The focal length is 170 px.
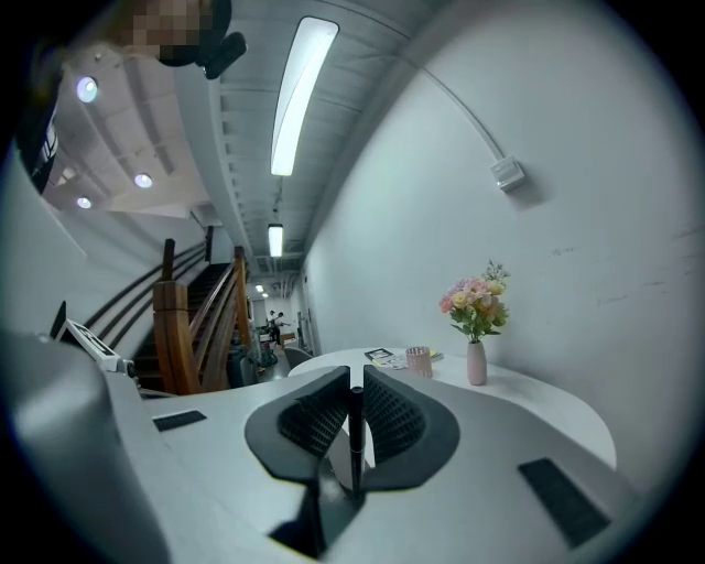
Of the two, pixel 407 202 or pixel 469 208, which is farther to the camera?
pixel 407 202

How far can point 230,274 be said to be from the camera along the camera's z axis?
230.7cm

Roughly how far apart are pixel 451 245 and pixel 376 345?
0.903 meters

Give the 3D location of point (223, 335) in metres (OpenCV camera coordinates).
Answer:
(-1.681, 0.650, 1.742)

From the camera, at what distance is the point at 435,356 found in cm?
62.3

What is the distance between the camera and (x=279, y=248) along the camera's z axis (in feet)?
9.637

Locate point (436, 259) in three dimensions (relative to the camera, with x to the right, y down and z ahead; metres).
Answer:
(0.360, -0.110, 0.693)

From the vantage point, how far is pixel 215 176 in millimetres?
1188

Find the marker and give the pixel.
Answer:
(355,432)

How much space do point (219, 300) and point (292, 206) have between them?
1647 mm

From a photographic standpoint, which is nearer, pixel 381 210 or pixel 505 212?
pixel 505 212

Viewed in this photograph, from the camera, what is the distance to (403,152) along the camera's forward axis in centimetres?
76.6

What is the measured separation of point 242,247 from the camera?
282.7cm

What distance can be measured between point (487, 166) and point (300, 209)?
99.21 inches

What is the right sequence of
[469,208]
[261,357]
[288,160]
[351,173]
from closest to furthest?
1. [469,208]
2. [288,160]
3. [351,173]
4. [261,357]

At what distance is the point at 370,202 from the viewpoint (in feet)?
3.675

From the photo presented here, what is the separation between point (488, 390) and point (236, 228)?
313.3 centimetres

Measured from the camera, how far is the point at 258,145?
1203 millimetres
